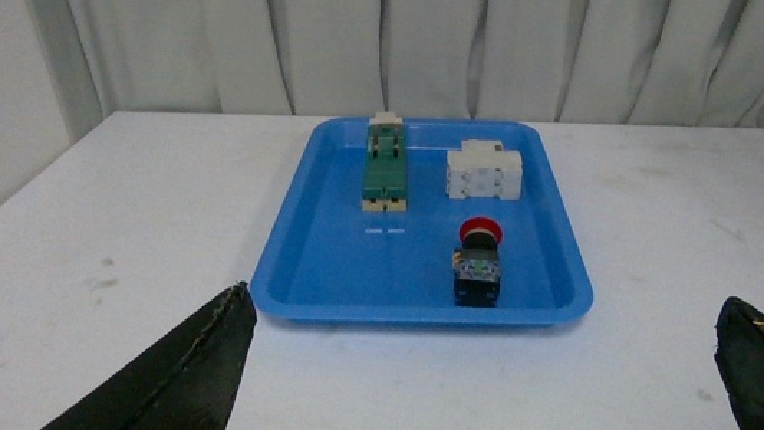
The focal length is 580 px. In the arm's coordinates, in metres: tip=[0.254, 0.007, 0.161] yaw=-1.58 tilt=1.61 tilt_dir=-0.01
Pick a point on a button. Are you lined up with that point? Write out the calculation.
Button: at (480, 259)
Going straight down, the gripper lands: below the picture
Error right in the picture ≈ 0.040 m
Error up in the picture ≈ 0.296 m
Picture right, in the arm's axes = (cos(yaw), sin(yaw)) = (cos(-1.58), sin(-1.58)) = (-0.009, -1.000)
Picture up, in the arm's axes = (-sin(yaw), cos(yaw)) = (1.000, -0.009)
Move = error right * picture right + error up * picture up = 0.040 * (-0.009, -1.000) + 0.296 * (1.000, -0.009) = (0.296, -0.043) m
Goal = tip + move = (0.254, 0.007) + (0.296, -0.043) = (0.550, -0.036) m
Length of the move = sqrt(0.296^2 + (-0.043)^2) = 0.299 m
Lined up (within 0.02 m)? 0.299 >= 0.02, so no
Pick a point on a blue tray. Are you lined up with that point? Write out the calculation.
Blue tray: at (325, 278)
Going straight down, the gripper lands: below the picture
Error right in the picture ≈ -0.089 m
Error up in the picture ≈ 0.313 m
Picture right, in the arm's axes = (cos(yaw), sin(yaw)) = (cos(-1.58), sin(-1.58)) = (-0.009, -1.000)
Picture up, in the arm's axes = (-sin(yaw), cos(yaw)) = (1.000, -0.009)
Move = error right * picture right + error up * picture up = -0.089 * (-0.009, -1.000) + 0.313 * (1.000, -0.009) = (0.314, 0.086) m
Goal = tip + move = (0.254, 0.007) + (0.314, 0.086) = (0.568, 0.093) m
Length of the move = sqrt(0.314^2 + 0.086^2) = 0.326 m
Lined up (within 0.02 m)? 0.326 >= 0.02, so no
